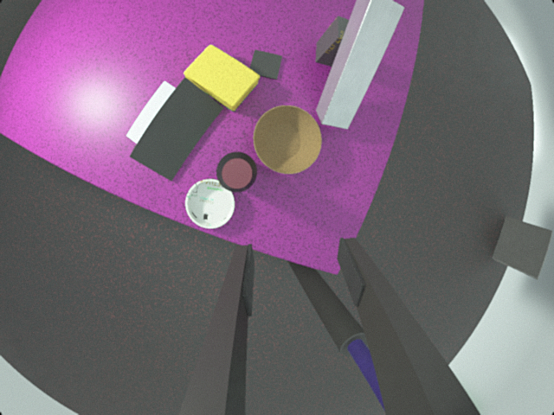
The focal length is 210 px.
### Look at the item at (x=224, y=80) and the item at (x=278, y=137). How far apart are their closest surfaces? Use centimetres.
4.3

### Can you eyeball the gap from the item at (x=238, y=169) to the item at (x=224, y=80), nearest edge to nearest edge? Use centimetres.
7.5

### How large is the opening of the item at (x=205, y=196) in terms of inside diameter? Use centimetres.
7.4

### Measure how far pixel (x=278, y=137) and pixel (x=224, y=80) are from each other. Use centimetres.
12.9

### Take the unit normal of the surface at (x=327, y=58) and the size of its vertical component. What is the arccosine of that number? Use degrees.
90

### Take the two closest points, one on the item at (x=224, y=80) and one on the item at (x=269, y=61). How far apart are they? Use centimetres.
0.5

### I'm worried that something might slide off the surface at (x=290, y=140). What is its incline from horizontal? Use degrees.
0

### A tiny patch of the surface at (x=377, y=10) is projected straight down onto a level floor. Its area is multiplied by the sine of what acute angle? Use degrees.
45

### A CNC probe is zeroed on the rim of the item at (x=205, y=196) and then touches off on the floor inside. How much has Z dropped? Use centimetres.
1.8

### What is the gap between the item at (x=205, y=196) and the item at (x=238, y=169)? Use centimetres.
0.4

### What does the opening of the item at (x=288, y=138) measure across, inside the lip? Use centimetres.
10.5

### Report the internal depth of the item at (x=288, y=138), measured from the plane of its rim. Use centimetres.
3.6

